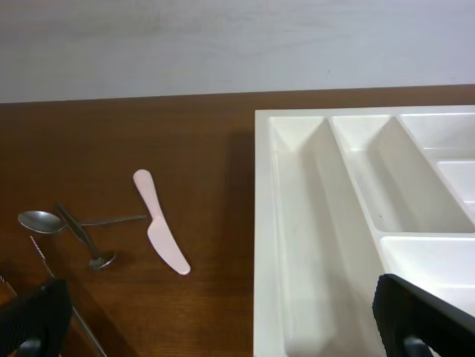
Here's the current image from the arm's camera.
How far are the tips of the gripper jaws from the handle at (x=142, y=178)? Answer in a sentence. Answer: Right now, the handle at (x=142, y=178) is 325 mm from the gripper tips.
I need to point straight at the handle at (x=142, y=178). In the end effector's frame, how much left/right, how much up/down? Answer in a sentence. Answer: The sideways and vertical offset from the gripper's axis to the handle at (x=142, y=178) is 103 mm left and 104 mm down.
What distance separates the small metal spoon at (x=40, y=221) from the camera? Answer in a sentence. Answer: From where the picture was taken, the small metal spoon at (x=40, y=221) is about 347 mm away.
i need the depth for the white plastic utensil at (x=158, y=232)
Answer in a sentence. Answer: The z-distance from the camera to the white plastic utensil at (x=158, y=232) is 327 mm.
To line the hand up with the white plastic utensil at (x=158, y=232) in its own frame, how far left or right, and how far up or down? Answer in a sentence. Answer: To center the white plastic utensil at (x=158, y=232) on the tool axis, the gripper moves 68 mm left and 120 mm down.
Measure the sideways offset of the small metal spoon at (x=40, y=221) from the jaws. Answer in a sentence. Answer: Lining my fingers up with the small metal spoon at (x=40, y=221) takes a sideways move of 202 mm left.
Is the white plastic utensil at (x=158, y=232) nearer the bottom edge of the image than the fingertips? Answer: No.
